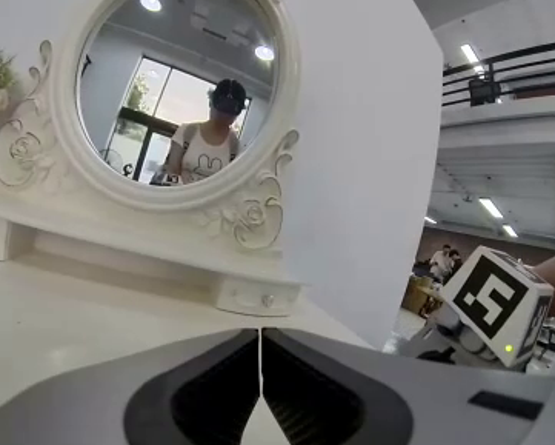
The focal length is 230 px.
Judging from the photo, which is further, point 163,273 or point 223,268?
point 163,273

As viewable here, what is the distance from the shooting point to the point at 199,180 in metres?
0.490

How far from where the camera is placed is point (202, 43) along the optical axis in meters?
0.460

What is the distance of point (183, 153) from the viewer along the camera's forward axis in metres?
0.482

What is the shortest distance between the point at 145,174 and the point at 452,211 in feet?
18.769

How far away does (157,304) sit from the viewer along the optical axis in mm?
357

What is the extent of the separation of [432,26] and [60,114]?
542.1 centimetres

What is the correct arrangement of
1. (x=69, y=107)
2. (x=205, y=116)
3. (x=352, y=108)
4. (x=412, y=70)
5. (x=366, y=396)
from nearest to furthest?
(x=366, y=396), (x=69, y=107), (x=205, y=116), (x=352, y=108), (x=412, y=70)

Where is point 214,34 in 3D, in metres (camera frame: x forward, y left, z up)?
(0.469, 0.152, 0.474)

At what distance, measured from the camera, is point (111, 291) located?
1.086 feet

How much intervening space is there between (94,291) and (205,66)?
536 millimetres

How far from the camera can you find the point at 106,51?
354mm

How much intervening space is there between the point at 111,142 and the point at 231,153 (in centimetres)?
26.9

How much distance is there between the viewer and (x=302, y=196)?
59.8cm

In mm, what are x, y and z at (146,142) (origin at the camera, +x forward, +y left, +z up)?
(441, 283, 173)

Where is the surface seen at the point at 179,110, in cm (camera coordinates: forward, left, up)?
(46.6, 22.3, 25.7)

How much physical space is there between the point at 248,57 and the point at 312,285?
656 millimetres

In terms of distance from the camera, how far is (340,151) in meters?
0.645

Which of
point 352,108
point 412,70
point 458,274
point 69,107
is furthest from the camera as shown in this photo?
point 412,70

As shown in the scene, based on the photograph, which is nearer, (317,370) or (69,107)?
(317,370)

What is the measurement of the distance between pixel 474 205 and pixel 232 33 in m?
5.334

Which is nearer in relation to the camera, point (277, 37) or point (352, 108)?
point (277, 37)

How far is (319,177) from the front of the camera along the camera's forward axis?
0.618 m
